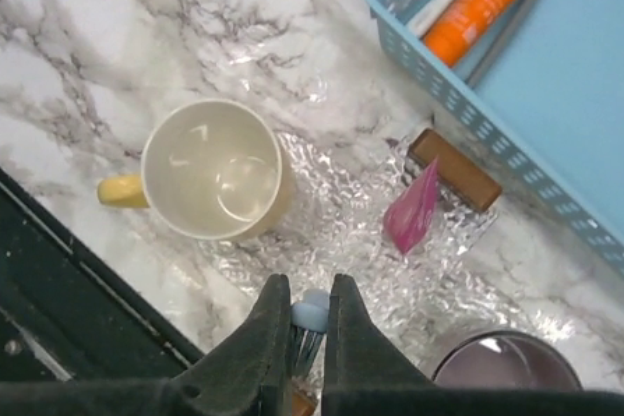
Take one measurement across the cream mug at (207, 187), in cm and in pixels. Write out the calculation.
Physical size ≈ 8.3 cm
Endpoints: (152, 131), (254, 235)
Size in the image = √((254 − 152)² + (235 − 131)²) = 146 px
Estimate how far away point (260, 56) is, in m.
0.42
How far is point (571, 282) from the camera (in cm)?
39.0
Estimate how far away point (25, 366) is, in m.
0.41
